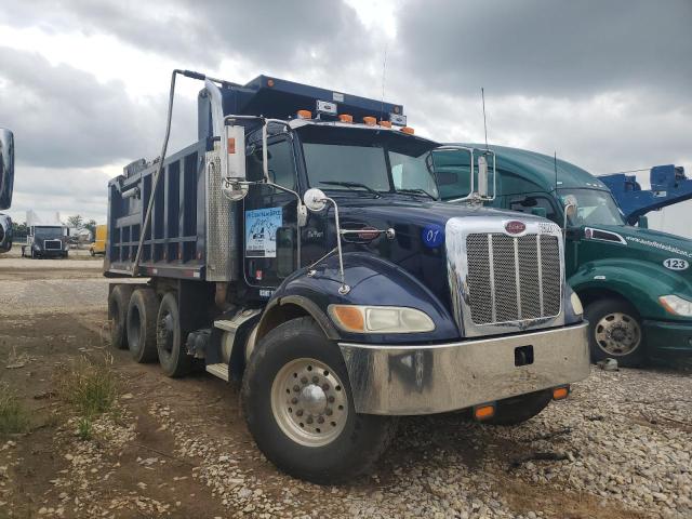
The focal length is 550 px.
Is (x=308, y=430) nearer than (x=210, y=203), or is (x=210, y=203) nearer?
(x=308, y=430)

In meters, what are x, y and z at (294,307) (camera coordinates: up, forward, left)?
(-0.34, 3.95, 0.37)

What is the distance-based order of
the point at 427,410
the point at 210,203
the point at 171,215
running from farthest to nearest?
1. the point at 171,215
2. the point at 210,203
3. the point at 427,410

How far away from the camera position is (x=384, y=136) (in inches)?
196

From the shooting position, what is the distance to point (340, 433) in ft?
11.1

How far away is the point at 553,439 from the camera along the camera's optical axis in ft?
14.3

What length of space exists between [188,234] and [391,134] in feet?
8.45

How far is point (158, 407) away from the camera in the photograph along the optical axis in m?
5.16

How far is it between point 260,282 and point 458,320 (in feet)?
7.62

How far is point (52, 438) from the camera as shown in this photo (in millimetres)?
4285

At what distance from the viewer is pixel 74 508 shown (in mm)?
3232

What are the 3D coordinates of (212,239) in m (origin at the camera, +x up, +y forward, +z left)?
(0.20, 5.46, 1.32)

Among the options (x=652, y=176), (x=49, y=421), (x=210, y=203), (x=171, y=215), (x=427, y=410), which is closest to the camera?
(x=427, y=410)

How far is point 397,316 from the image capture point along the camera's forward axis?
3312 millimetres

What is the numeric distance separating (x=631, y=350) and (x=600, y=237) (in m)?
1.53

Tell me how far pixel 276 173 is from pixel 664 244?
5.11 metres

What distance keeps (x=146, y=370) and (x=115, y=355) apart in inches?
45.0

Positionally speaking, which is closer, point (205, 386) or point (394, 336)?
point (394, 336)

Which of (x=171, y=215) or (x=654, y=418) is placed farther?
(x=171, y=215)

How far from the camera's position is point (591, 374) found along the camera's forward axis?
255 inches

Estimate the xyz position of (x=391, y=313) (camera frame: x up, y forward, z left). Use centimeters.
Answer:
(-32, 332, -28)

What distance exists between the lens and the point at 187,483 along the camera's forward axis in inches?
140

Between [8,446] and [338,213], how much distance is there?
3011 mm
